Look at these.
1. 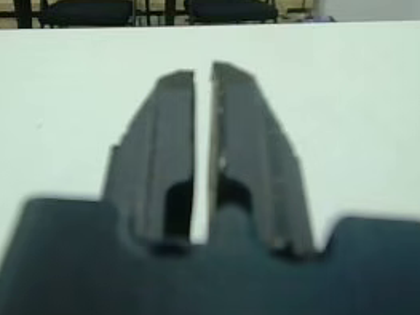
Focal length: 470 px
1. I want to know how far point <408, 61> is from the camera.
In this image, the depth of point <408, 61> is roughly 54.7 centimeters.
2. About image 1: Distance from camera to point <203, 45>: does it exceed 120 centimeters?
no
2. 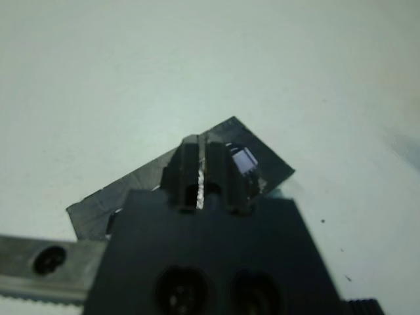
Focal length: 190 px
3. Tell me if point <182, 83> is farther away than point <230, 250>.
yes
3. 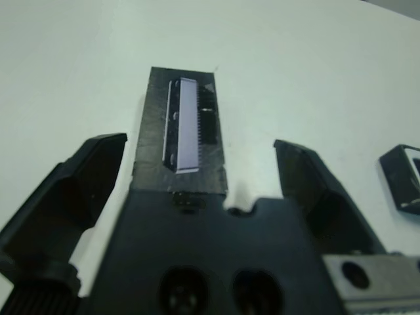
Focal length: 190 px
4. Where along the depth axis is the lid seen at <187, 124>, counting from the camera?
The distance from the camera to the lid seen at <187, 124> is 13.9 centimeters.
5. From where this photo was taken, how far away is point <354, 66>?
Seen from the camera, point <354, 66> lies at a depth of 27.1 centimeters.
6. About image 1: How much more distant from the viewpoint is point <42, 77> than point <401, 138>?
The depth gap between point <401, 138> and the farther point <42, 77> is 11.3 centimeters.
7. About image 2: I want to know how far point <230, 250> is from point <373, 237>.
The actual distance between point <230, 250> and point <373, 237> is close to 11.0 centimeters.
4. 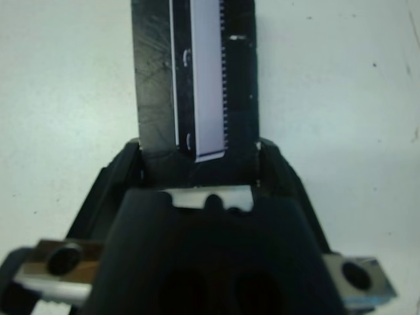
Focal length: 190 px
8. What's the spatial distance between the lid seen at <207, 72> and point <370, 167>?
The estimated distance from point <370, 167> to the lid seen at <207, 72> is 13.8 centimeters.
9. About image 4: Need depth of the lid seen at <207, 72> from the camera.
By my estimate, the lid seen at <207, 72> is 9.7 centimeters from the camera.
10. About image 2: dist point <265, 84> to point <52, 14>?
Between point <265, 84> and point <52, 14>, the distance is 27.2 centimeters.
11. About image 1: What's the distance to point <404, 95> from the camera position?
In camera coordinates, point <404, 95> has a depth of 45.4 centimeters.
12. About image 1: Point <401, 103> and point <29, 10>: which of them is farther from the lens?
Of point <401, 103> and point <29, 10>, the one farther from the camera is point <29, 10>.
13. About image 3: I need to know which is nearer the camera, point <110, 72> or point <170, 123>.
Of point <110, 72> and point <170, 123>, the camera is closer to point <170, 123>.
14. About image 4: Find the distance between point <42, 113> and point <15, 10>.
The direct distance between point <42, 113> and point <15, 10> works out to 6.9 centimeters.
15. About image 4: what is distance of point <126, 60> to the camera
Point <126, 60> sits 12.0 centimeters from the camera.
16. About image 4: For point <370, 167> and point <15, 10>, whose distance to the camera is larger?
As for point <370, 167> and point <15, 10>, the farther away is point <370, 167>.
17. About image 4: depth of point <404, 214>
The picture puts point <404, 214> at a depth of 14.5 centimeters.
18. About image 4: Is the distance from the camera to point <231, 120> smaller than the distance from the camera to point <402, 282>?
yes
